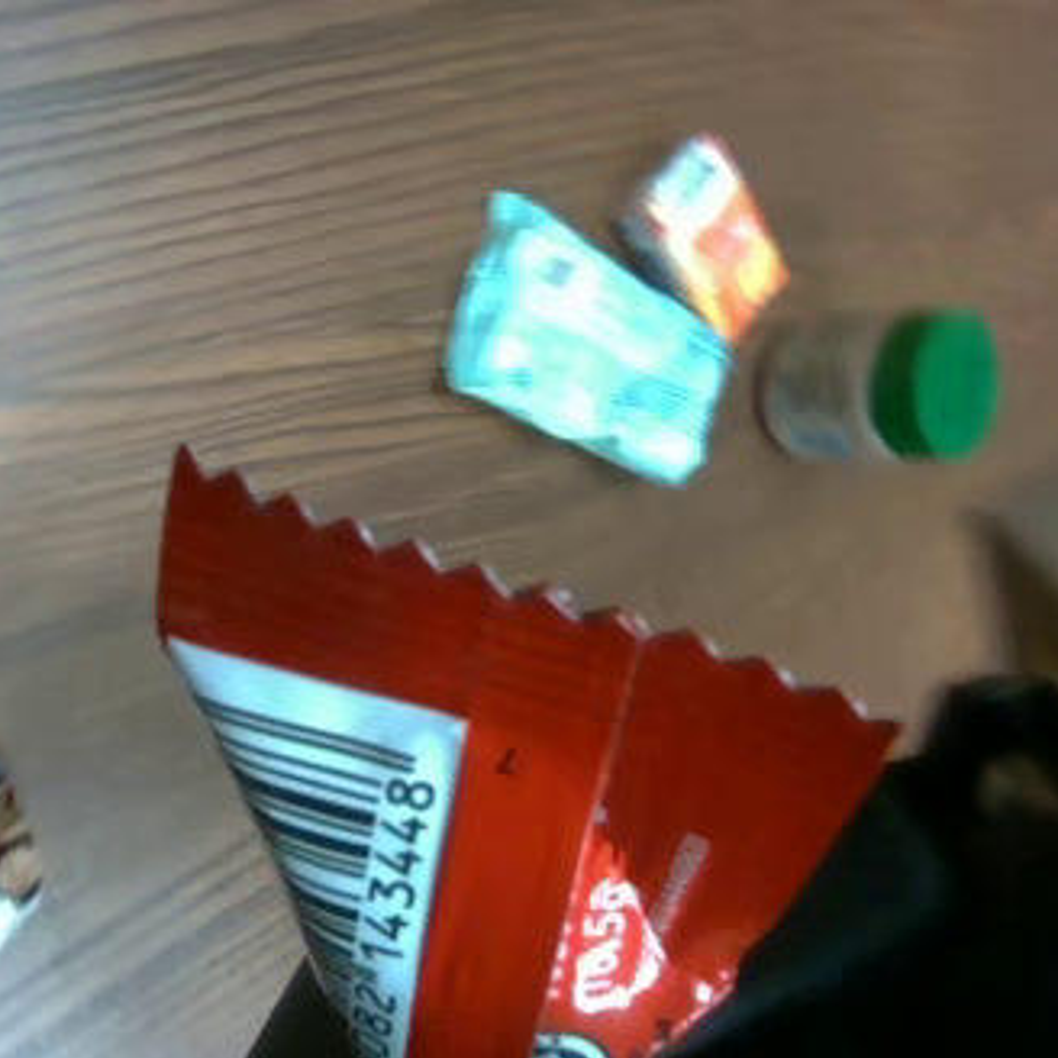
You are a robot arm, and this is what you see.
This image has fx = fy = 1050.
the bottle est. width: 6cm
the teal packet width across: 7cm
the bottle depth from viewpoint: 45cm
